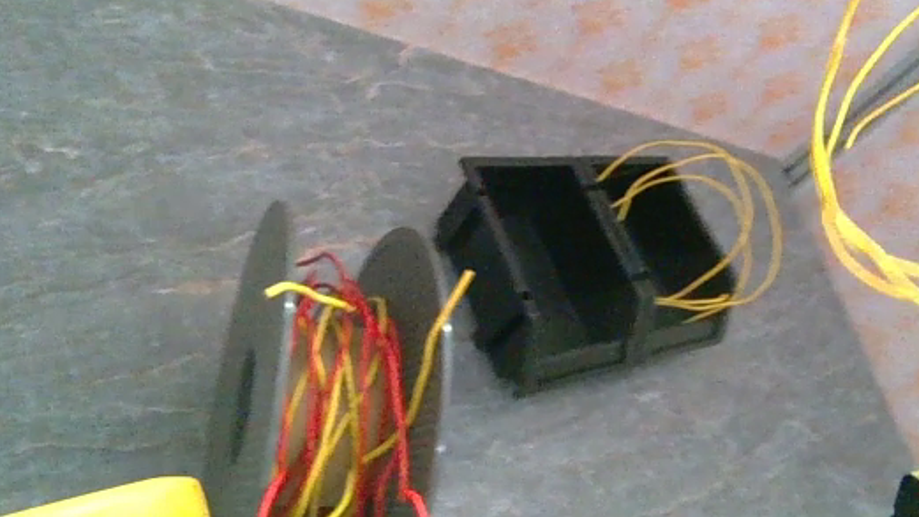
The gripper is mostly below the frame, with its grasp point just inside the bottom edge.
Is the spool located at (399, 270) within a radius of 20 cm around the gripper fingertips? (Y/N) N.
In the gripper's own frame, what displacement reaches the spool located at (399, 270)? Left: 7.5 cm, down: 8.8 cm and forward: 24.1 cm.
